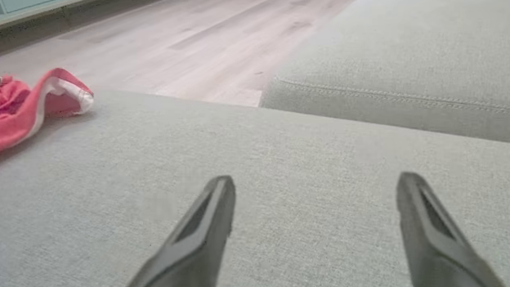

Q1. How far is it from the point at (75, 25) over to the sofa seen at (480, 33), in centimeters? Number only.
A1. 246.1

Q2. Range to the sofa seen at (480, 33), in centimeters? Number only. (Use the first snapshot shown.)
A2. 60.1

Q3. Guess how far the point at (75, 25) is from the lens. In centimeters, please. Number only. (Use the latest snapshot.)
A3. 254.9

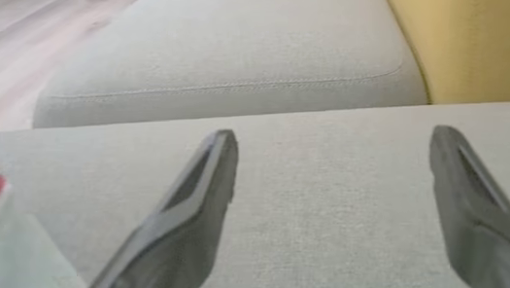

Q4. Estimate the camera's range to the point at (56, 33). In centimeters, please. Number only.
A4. 213.2

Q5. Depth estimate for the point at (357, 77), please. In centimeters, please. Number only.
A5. 63.6

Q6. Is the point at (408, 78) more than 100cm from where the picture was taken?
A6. No

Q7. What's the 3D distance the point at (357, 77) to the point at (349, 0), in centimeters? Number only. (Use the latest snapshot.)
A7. 28.9

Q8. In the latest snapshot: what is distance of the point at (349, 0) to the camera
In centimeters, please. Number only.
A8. 86.2

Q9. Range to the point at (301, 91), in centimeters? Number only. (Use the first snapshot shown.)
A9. 59.4

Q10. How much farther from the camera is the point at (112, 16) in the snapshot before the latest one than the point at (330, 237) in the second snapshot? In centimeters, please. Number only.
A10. 236.1

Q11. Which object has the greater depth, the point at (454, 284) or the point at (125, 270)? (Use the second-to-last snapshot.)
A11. point at (125, 270)

